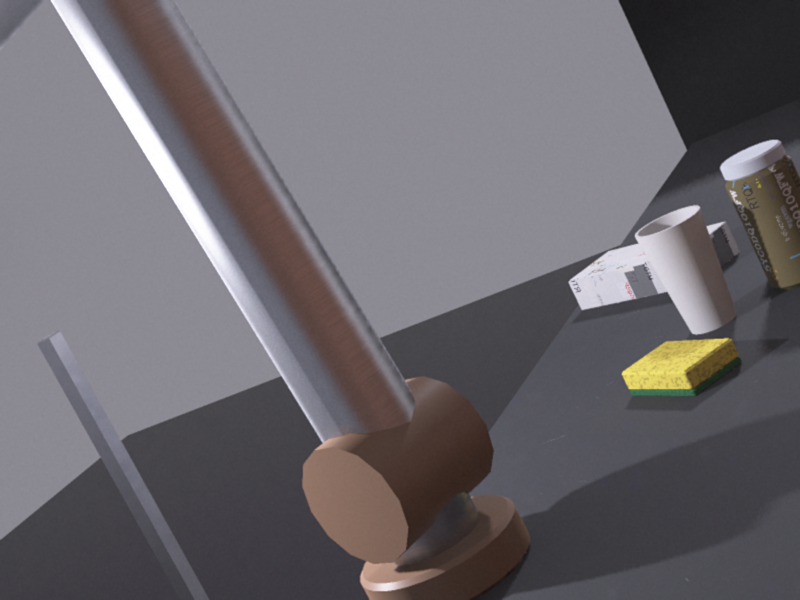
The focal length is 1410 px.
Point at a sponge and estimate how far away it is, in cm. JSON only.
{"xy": [682, 367], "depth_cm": 121.7}
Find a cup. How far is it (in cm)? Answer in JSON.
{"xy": [689, 268], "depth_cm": 134.2}
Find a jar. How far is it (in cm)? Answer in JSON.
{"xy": [768, 208], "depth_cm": 133.6}
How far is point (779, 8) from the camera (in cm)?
226.0
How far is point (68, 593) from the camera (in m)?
5.125
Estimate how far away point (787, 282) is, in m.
1.356
